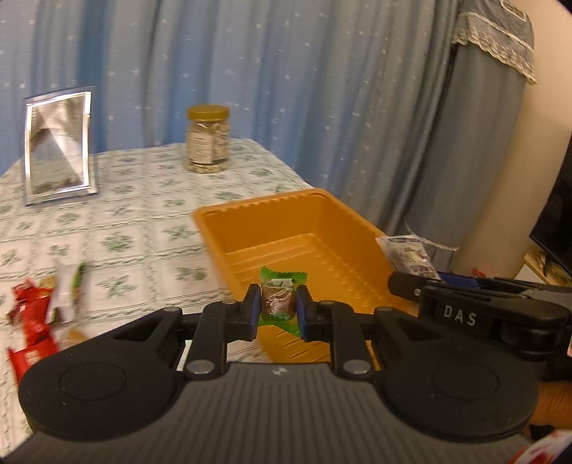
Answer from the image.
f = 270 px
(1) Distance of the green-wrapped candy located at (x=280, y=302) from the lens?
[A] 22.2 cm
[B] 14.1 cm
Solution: B
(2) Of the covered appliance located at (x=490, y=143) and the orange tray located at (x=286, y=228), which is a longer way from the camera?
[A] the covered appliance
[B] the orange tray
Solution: A
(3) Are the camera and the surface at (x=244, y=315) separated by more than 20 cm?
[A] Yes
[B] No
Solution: B
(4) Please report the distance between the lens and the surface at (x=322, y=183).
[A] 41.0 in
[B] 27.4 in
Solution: A
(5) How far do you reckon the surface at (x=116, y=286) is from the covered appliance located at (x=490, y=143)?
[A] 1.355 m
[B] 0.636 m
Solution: A
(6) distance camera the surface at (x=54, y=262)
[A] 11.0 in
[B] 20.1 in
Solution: A
